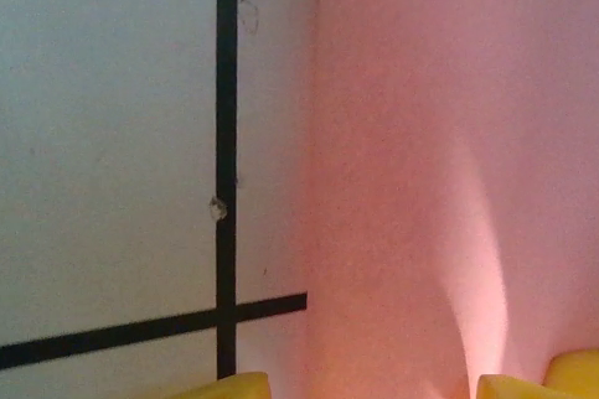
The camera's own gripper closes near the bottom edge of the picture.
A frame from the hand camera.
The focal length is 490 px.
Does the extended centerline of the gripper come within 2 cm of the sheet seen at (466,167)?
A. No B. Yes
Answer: A.
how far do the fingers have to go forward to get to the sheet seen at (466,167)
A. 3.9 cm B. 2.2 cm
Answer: A.
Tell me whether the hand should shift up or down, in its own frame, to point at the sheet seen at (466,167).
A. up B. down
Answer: A.
